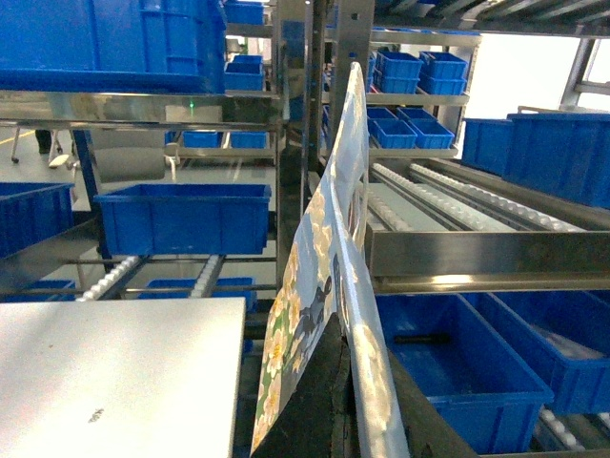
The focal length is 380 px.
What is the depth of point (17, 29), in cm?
47.6
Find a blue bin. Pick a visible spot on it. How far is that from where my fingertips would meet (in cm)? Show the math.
Where the fingertips would meet: pixel (346, 324), depth ≈ 10.1 cm
Blue bin: pixel (149, 218), depth ≈ 104.5 cm
Ahead = object depth - fingertip depth = 104.5 - 10.1 = 94.4 cm
Right of the fingertips ≈ -45.7 cm
Down from the fingertips ≈ -7.4 cm
Total distance = √(ahead² + right² + down²) = √(94.4² + (-45.7)² + (-7.4)²) = 105.1 cm
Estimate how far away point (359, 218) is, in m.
0.14
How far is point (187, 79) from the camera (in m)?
0.52
